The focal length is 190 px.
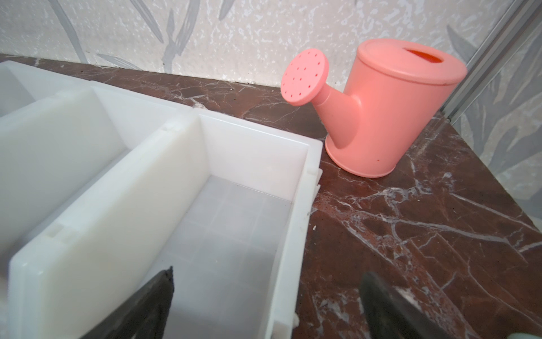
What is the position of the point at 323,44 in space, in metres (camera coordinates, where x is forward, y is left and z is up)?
(0.366, -0.114, 0.227)

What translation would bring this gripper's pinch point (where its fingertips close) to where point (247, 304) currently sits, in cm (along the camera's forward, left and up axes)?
(5.3, 1.2, -4.6)

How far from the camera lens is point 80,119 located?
188mm

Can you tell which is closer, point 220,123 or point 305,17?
point 220,123

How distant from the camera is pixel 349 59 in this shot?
377mm

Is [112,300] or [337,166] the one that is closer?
[112,300]

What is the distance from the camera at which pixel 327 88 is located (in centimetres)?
15.7

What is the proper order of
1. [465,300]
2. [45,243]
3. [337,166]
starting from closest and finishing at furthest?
[45,243] → [465,300] → [337,166]

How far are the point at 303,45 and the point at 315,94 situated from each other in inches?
11.25

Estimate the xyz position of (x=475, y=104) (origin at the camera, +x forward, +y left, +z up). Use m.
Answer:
(0.354, -0.393, 0.116)

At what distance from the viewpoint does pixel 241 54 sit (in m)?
0.395

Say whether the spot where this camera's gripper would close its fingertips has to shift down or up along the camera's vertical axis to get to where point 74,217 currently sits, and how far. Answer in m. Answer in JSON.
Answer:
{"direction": "up", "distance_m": 0.027}

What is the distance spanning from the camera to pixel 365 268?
0.562 ft

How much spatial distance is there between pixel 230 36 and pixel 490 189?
0.463 meters

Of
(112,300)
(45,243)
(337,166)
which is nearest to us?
(45,243)

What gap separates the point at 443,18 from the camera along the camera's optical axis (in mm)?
319

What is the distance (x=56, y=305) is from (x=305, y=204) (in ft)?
0.445

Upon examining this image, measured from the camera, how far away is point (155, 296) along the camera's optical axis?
7.9 centimetres

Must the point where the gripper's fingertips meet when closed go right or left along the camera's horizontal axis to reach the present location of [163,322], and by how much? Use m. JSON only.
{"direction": "left", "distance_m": 0.044}

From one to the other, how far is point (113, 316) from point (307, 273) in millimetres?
140

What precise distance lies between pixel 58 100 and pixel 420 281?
1.172 ft

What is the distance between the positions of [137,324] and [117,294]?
0.271 ft

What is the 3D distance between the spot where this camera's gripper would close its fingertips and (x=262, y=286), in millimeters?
72

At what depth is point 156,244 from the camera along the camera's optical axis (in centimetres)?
15.7

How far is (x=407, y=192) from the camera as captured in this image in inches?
9.07

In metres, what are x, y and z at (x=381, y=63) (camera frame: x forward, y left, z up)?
(0.167, -0.103, 0.087)

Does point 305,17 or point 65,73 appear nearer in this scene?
point 305,17
